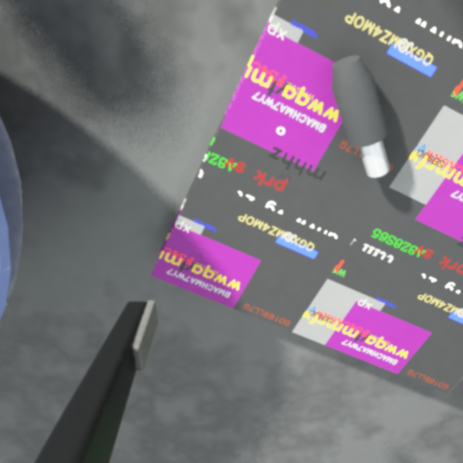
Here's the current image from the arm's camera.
How far across, left or right, is the book from the jaws? Tell me briefly.
=> 0.047 m to the right, more or less.
Which direction, left or right, aligns the end effector with the plug? Tell me briefly.
=> Right, that's it.
Horizontal and vertical move so the jaws point at pixel column 64, row 357? Answer in a sentence.
=> Move 0.114 m to the left and 0.088 m down to align with pixel column 64, row 357.
how much to nudge the hand left or right for pixel column 328, row 394
Tell me briefly.
=> From here, 0.011 m to the right.
What lateral and vertical jog brings the TCP onto the line toward pixel column 5, row 437? Answer in a sentence.
=> Move 0.156 m to the left and 0.144 m down.
What's the end-effector-frame vertical offset between the gripper's line and the plug? Answer in a sentence.
=> I'd say 0.041 m up.
Is it an upward or downward move in the gripper's image to point at pixel column 328, row 394? Answer in a sentence.
=> Nudge it down.
